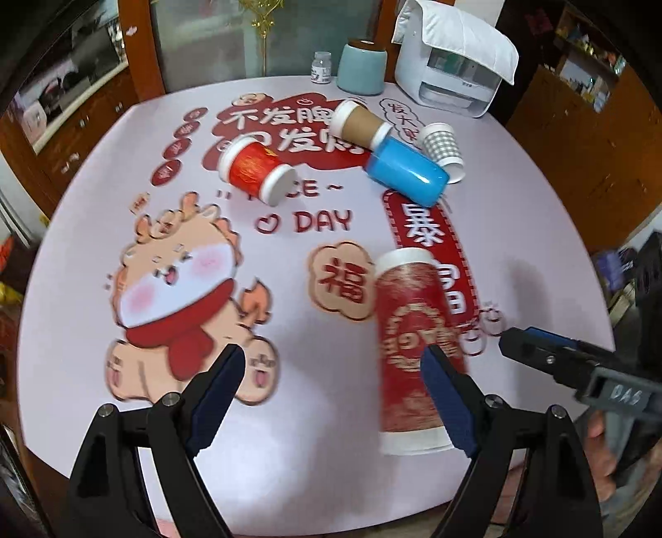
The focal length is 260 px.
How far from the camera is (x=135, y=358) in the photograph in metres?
0.208

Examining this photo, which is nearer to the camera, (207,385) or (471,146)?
(207,385)

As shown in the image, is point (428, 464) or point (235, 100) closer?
point (428, 464)

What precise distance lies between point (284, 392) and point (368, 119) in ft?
1.261

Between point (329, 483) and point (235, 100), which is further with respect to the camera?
point (235, 100)

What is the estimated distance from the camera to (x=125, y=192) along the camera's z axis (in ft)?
0.992

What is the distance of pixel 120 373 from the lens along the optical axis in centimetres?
19.7

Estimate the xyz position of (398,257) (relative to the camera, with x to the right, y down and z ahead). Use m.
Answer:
(0.062, -0.021, 0.222)

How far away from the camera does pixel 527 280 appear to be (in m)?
0.306

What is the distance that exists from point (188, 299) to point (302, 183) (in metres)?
0.210

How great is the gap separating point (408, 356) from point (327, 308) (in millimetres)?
104

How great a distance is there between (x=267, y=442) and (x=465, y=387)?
19.4cm

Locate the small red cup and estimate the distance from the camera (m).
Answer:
(253, 170), 0.262 m

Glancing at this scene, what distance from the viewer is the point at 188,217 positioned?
0.290 meters

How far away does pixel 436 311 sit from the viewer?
0.625ft

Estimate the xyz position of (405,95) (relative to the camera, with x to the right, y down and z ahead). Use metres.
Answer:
(0.203, -0.497, 0.527)

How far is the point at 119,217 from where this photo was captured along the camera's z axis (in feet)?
0.922

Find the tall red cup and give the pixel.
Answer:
(414,352)

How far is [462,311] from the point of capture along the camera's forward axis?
27.1cm

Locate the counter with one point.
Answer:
(83, 373)
